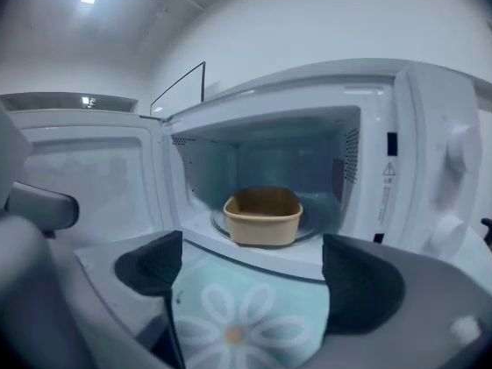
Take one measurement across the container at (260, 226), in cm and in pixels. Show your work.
Actual span ≈ 9.6 cm
Opposite edges: (225, 216), (300, 216)
Span in the image = 300 - 225 = 75 px
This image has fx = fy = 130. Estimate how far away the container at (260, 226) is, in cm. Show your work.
Depth = focal length × actual span / span in the image = 130 × 9.6 / 75 = 16.6 cm
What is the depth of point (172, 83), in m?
1.481
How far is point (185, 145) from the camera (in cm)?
25.6
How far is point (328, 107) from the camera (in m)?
0.113
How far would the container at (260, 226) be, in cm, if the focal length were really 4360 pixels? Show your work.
Depth = focal length × actual span / span in the image = 4360 × 9.6 / 75 = 558.1 cm
